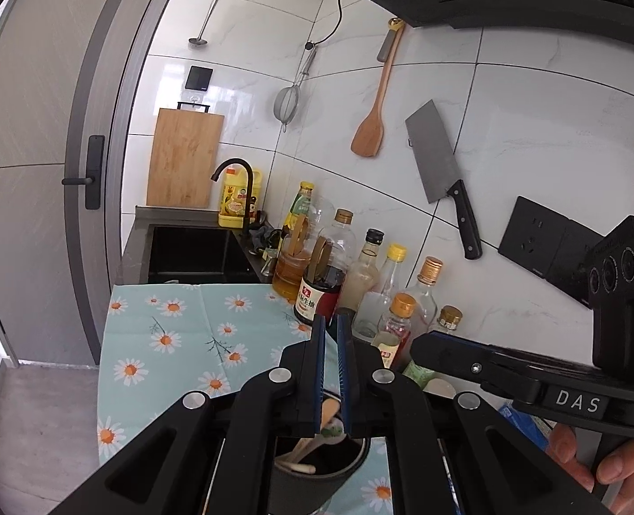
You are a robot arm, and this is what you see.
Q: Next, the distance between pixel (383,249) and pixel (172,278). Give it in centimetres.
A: Around 78.8 centimeters.
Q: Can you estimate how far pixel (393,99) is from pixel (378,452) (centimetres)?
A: Around 66.4 centimeters.
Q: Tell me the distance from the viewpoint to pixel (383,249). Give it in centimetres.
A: Around 54.5 centimeters.
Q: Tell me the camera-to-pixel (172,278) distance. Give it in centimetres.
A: Around 93.8 centimeters.
